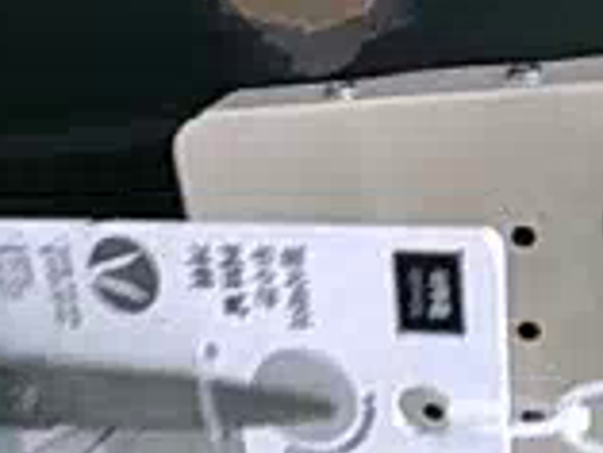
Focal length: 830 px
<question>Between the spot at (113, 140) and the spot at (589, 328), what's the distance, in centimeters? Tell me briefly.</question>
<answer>The spot at (113, 140) and the spot at (589, 328) sit about 14.8 centimeters from each other.</answer>
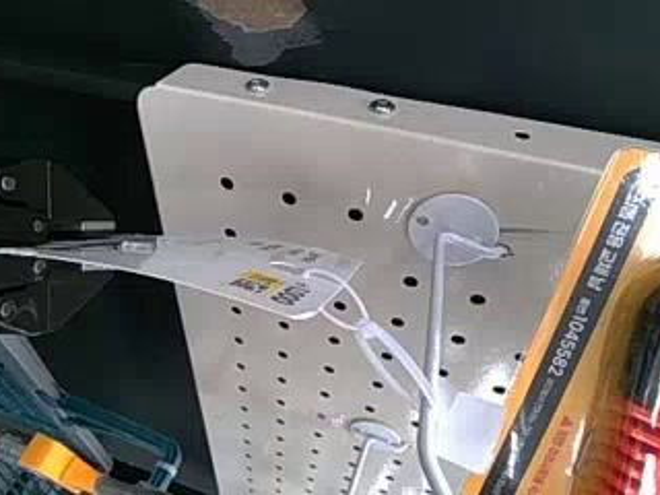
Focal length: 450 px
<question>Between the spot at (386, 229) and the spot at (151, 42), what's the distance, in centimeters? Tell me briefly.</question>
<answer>The spot at (386, 229) and the spot at (151, 42) sit about 13.4 centimeters from each other.</answer>
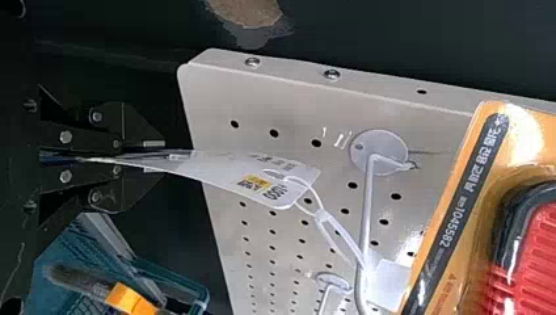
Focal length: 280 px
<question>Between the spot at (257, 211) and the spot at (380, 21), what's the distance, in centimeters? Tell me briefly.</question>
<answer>The spot at (257, 211) and the spot at (380, 21) sit about 17.7 centimeters from each other.</answer>
